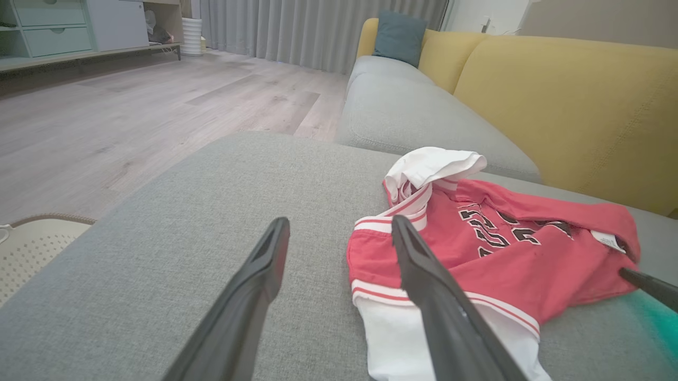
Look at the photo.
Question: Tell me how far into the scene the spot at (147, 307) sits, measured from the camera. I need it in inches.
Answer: 7.4 in

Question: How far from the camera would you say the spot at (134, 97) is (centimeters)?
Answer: 150.4 cm

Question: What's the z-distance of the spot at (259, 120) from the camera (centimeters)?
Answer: 152.3 cm

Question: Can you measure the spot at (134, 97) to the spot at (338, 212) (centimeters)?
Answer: 183.9 cm

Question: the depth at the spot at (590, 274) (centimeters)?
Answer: 24.2 cm

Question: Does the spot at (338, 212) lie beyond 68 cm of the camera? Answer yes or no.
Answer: no

